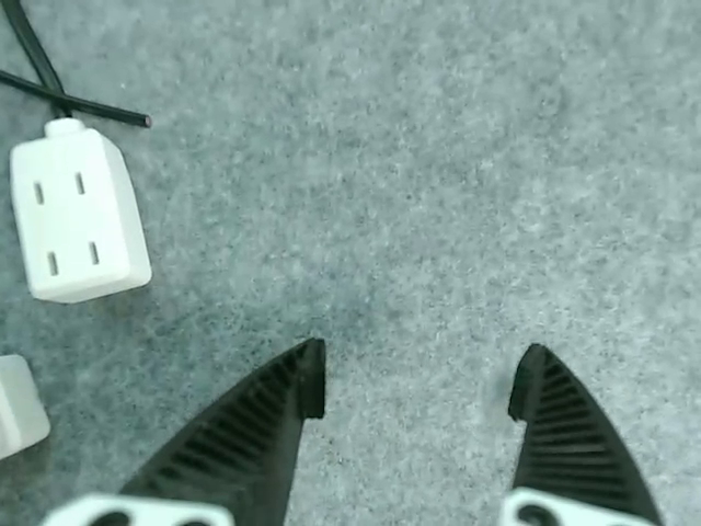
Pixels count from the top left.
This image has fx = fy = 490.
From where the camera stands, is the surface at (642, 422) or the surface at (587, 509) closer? The surface at (587, 509).
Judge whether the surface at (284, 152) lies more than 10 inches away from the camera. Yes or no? No.
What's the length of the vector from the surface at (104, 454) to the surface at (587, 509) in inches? 5.8 inches.
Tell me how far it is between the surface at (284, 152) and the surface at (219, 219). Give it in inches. 1.2 inches.
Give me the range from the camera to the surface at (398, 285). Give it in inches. 6.7 inches.
